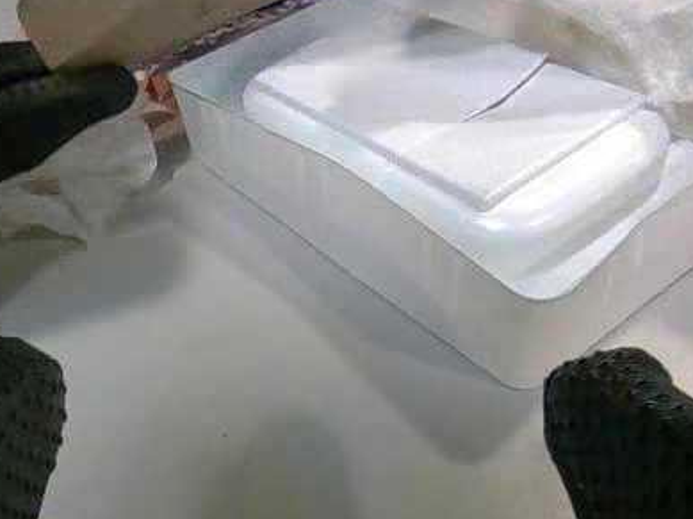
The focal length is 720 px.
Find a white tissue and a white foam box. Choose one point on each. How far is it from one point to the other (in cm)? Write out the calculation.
White tissue: at (70, 197), depth ≈ 22.2 cm
White foam box: at (501, 189), depth ≈ 15.5 cm
Difference in the image plane ≈ 11.1 cm
Depth difference = 22.2 − 15.5 = 6.7 cm
Total distance = √(difference in the image plane² + depth difference²) = √(11.1² + 6.7²) = 13.0 cm
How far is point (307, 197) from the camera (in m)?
0.19
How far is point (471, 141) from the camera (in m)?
0.17
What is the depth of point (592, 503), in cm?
8.7
